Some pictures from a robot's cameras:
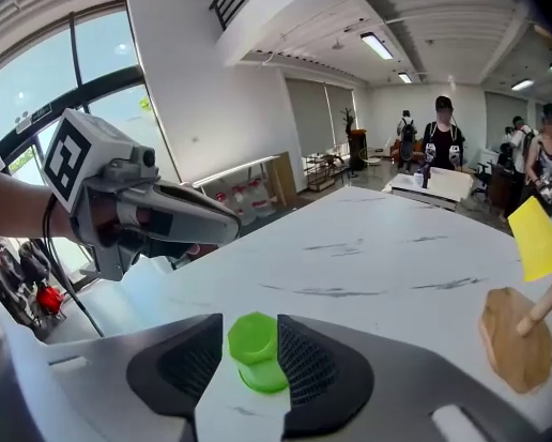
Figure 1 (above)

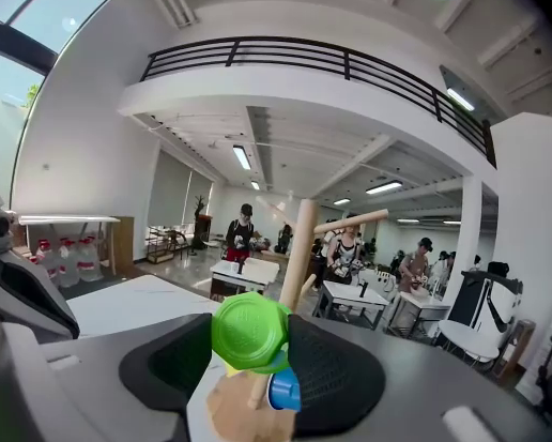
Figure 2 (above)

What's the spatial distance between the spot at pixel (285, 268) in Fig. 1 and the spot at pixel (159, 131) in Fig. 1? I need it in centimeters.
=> About 262 cm, straight-line.
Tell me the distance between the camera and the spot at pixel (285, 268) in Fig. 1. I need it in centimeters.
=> It's about 30 cm away.
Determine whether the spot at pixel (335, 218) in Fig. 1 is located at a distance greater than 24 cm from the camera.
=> Yes
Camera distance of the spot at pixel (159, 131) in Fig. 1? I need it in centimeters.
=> It's roughly 180 cm from the lens.
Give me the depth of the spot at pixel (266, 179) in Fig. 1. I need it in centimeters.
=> Somewhere near 263 cm.
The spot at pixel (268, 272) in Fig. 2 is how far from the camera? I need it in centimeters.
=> It's about 159 cm away.
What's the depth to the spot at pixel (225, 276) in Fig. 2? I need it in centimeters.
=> About 156 cm.
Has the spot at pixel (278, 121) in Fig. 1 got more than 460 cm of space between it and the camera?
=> No
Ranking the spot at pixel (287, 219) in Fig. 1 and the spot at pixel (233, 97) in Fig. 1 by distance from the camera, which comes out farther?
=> The farther one is the spot at pixel (233, 97) in Fig. 1.
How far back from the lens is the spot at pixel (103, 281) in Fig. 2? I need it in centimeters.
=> 128 cm from the camera.
